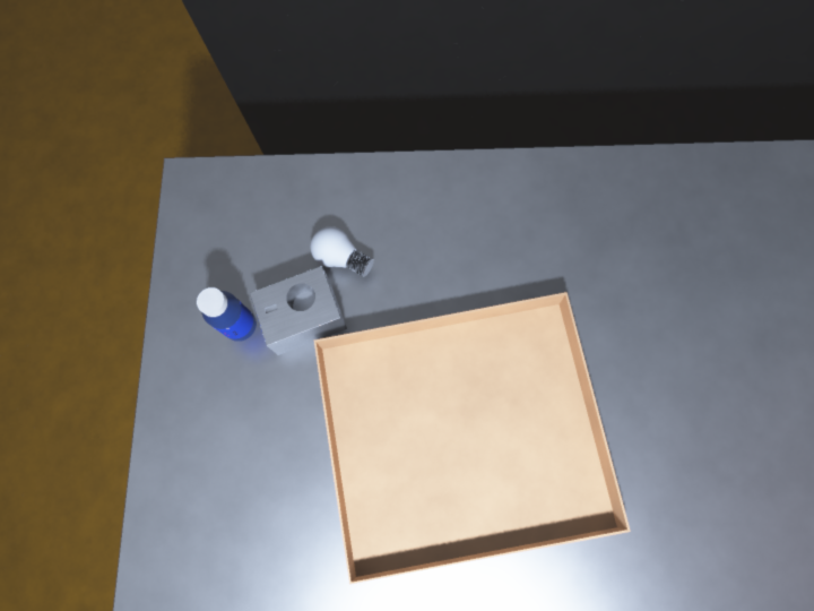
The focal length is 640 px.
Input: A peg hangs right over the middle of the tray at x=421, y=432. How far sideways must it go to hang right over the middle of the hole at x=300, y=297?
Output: Approx. 24.4 centimetres
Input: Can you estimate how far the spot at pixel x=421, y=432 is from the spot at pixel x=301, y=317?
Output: Approx. 19.6 centimetres
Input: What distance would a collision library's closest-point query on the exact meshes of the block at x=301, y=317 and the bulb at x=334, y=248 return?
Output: Approx. 1.0 centimetres
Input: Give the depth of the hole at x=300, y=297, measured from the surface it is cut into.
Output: Approx. 3.5 centimetres
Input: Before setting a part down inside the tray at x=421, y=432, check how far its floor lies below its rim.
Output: Approx. 4.3 centimetres
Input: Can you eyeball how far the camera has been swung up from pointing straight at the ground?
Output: Approx. 16°
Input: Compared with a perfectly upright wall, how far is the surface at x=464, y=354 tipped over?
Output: Approx. 90°
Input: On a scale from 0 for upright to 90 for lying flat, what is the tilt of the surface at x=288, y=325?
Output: Approx. 90°
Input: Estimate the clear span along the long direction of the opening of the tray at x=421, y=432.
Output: Approx. 29.8 centimetres
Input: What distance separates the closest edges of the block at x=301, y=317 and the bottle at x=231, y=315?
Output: Approx. 1.2 centimetres
